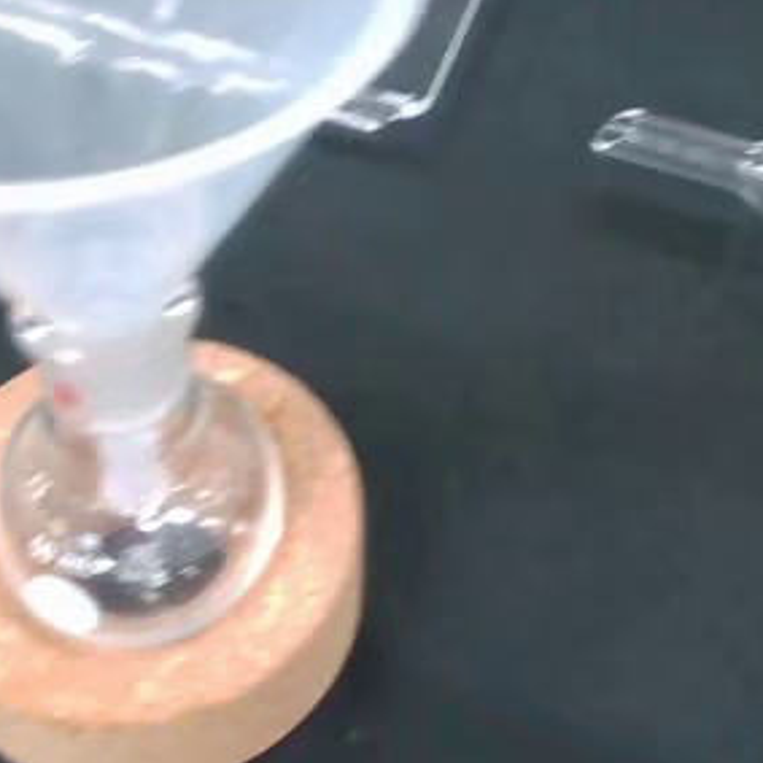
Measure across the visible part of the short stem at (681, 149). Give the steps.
Real size ≈ 3.5 cm
Edge pixels: (602, 127), (742, 167)
Size in pixels = √((742 - 602)² + (167 - 127)²) = 146 px
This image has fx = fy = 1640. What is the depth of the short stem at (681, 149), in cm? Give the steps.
Distance = focal length × real size / size in pixels = 1640 × 3.5 / 146 = 39.3 cm
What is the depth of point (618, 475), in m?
0.339
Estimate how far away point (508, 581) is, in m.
0.323
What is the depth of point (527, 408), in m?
0.347
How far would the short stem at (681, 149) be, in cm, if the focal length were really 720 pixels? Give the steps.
Distance = focal length × real size / size in pixels = 720 × 3.5 / 146 = 17.3 cm
